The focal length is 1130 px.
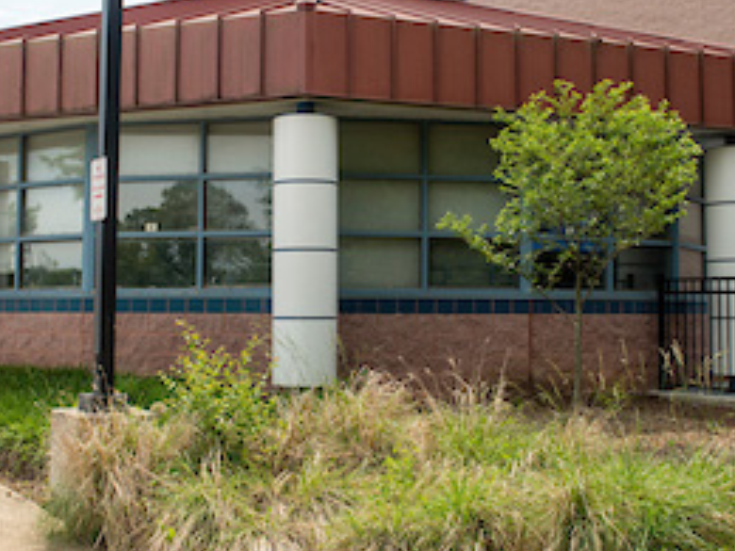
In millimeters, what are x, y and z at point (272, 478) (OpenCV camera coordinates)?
(-635, 1350, 7544)

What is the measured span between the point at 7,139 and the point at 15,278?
5.93 feet

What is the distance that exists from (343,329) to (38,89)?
4428mm

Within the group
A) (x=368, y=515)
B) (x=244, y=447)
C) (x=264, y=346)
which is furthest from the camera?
(x=264, y=346)

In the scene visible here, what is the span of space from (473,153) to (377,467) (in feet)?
21.2

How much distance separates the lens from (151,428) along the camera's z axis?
295 inches

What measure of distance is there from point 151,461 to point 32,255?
279 inches

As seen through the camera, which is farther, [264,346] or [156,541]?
[264,346]

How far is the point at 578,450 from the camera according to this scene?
307 inches

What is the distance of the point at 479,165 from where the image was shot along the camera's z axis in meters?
13.7

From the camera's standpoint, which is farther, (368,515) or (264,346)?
(264,346)

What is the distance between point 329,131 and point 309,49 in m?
0.89

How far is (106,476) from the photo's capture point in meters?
7.10

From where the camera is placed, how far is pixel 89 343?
13.1m

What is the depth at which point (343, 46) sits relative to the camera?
38.7 ft

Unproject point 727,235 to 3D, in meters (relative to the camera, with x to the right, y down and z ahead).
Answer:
(4.60, -0.52, 14.70)

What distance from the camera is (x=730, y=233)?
1469 centimetres

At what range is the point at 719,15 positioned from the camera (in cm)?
2433

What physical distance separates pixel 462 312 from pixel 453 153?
1.93 metres

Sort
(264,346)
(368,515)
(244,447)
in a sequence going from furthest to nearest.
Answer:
(264,346)
(244,447)
(368,515)

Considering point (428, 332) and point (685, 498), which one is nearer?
point (685, 498)

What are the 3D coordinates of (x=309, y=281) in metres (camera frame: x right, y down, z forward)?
(-0.60, 0.05, 11.64)

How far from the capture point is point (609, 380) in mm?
13836
